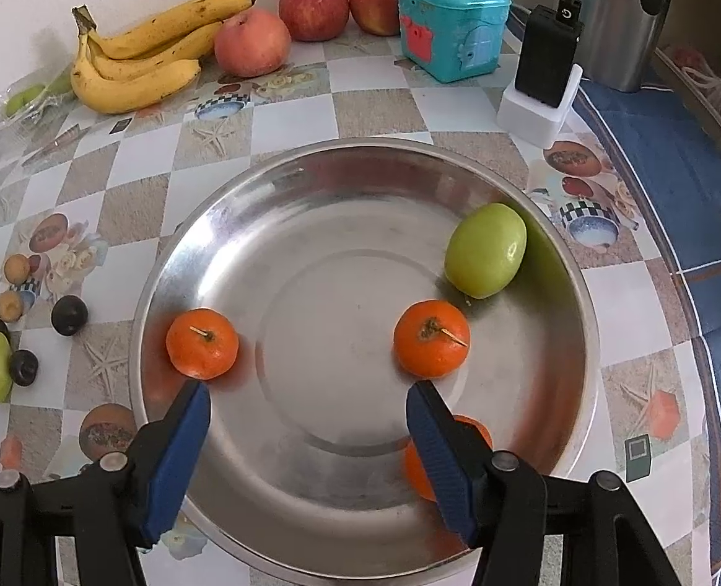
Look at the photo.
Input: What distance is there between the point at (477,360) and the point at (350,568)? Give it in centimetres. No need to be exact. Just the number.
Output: 12
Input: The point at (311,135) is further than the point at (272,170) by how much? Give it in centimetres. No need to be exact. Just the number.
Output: 5
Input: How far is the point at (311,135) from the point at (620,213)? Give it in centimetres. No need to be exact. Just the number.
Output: 24
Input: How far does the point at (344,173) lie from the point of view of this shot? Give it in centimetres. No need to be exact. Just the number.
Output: 22
